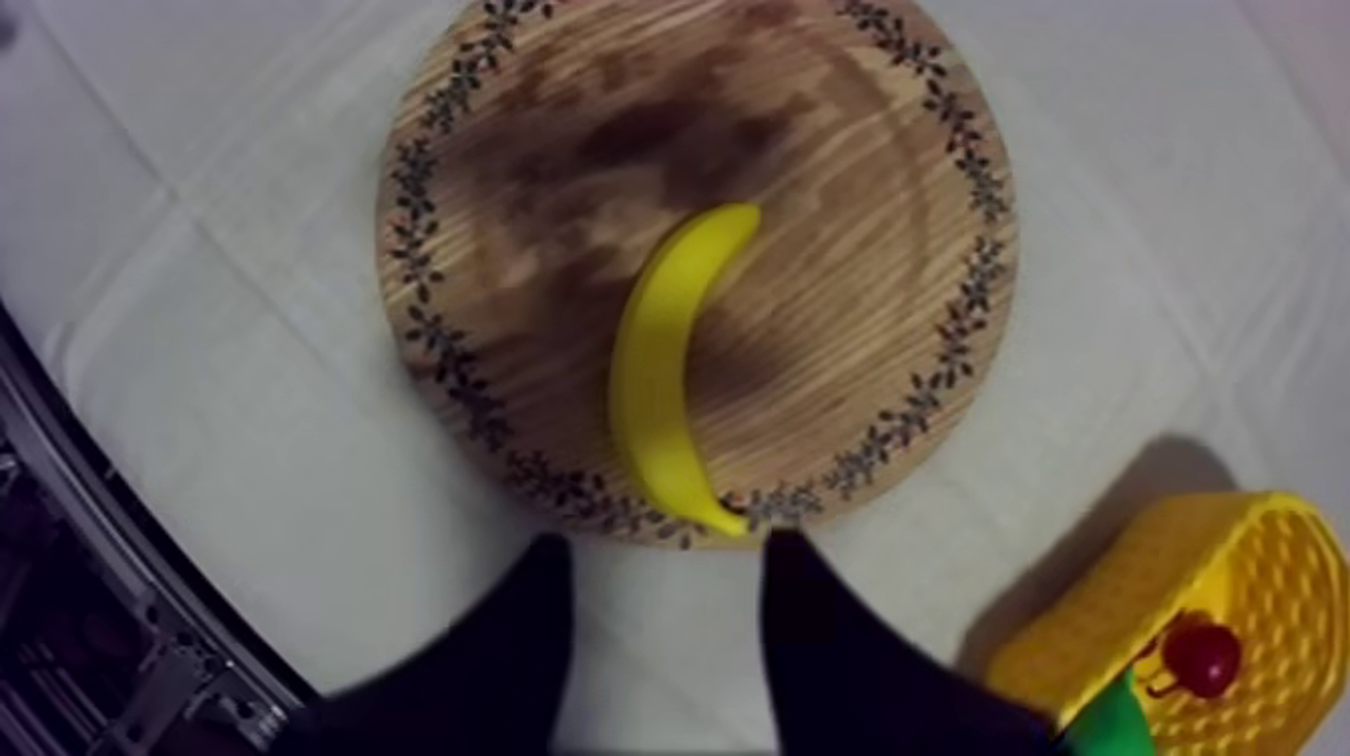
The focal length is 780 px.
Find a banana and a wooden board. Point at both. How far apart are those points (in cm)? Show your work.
Banana: at (649, 421), depth ~ 31.8 cm
Wooden board: at (607, 113), depth ~ 34.4 cm
Difference in the image plane ~ 14.2 cm
Depth difference = 34.4 - 31.8 = 2.6 cm
Distance = sqrt(difference in the image plane**2 + depth difference**2) = sqrt(14.2**2 + 2.6**2) = 14.4 cm
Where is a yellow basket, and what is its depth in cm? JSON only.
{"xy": [1262, 574], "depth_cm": 36.9}
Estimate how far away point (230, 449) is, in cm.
33.9
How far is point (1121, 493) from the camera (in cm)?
38.5
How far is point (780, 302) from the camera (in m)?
0.356
